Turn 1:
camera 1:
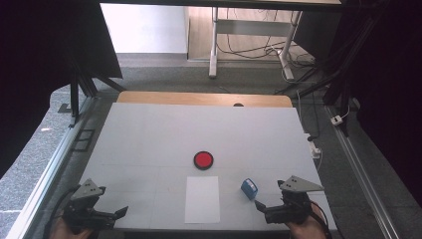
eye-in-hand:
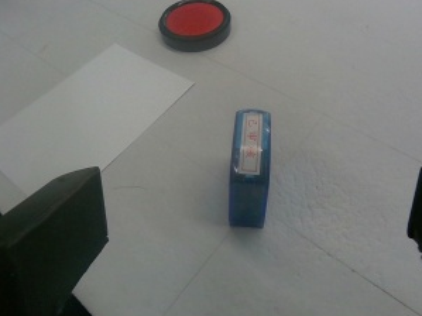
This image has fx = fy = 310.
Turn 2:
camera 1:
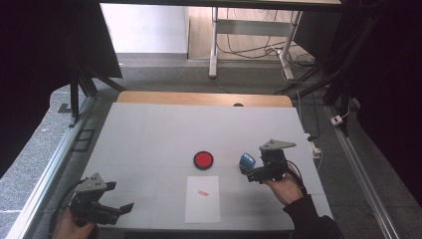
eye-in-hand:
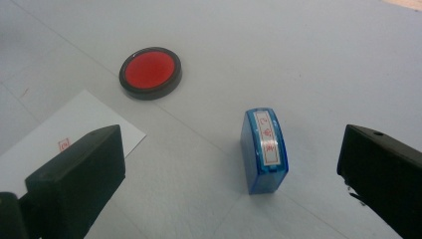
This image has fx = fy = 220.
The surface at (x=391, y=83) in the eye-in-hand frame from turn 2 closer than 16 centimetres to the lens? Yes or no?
no

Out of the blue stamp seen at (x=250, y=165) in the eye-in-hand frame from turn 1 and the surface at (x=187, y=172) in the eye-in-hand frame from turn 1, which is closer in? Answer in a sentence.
The nearer one is the blue stamp seen at (x=250, y=165) in the eye-in-hand frame from turn 1.

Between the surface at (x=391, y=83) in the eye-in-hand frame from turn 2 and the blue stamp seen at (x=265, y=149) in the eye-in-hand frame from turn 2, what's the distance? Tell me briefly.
18.0 centimetres or so.

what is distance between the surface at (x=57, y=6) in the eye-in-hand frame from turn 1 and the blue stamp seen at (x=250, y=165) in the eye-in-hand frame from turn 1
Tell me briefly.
Close to 33.2 centimetres.

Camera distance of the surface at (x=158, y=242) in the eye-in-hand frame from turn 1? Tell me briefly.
19.1 centimetres or so.

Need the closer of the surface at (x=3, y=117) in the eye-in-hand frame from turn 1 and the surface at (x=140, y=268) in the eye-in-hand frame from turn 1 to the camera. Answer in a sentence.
The surface at (x=140, y=268) in the eye-in-hand frame from turn 1 is the nearer one.

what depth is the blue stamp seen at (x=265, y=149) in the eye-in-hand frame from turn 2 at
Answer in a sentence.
The camera is 13.4 centimetres from the blue stamp seen at (x=265, y=149) in the eye-in-hand frame from turn 2.

